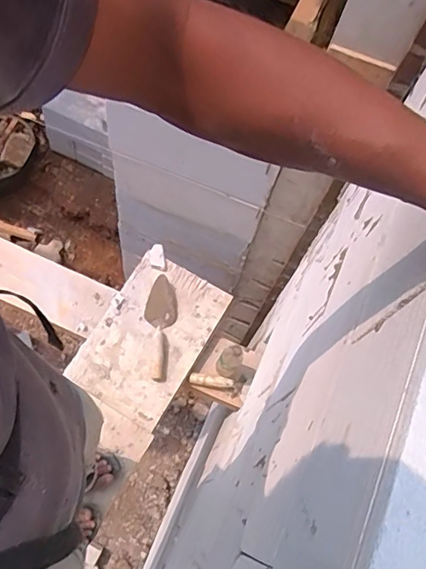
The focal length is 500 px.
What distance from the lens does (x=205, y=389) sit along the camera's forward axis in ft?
4.918

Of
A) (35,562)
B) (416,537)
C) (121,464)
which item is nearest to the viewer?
(416,537)

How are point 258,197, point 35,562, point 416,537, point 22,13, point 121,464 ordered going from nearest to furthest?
point 22,13 < point 416,537 < point 35,562 < point 121,464 < point 258,197

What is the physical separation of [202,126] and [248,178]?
107.3 centimetres

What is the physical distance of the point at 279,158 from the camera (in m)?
0.372

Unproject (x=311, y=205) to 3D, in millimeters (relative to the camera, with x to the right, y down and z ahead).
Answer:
(251, -201, 1376)

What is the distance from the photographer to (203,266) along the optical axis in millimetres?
1977

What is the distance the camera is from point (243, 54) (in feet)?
1.119

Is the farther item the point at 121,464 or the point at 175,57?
the point at 121,464

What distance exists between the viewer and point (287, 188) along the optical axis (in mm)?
1378

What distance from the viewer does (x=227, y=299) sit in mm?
1597

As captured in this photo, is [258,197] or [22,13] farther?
[258,197]

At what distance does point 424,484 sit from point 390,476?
0.020 meters

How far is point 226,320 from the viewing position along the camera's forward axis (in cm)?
238.2

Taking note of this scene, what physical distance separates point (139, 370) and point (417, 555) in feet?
3.999

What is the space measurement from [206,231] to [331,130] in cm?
141.8

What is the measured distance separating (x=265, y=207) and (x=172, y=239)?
49.5cm

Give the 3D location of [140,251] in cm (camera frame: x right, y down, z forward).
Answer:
(-31.3, -12.9, 205.7)

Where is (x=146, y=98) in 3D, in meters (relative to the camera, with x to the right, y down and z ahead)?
(-0.049, -0.128, 0.360)

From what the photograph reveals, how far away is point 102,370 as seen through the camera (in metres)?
1.447

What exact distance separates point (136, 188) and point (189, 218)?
0.676 ft

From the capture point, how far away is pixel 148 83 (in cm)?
35.0
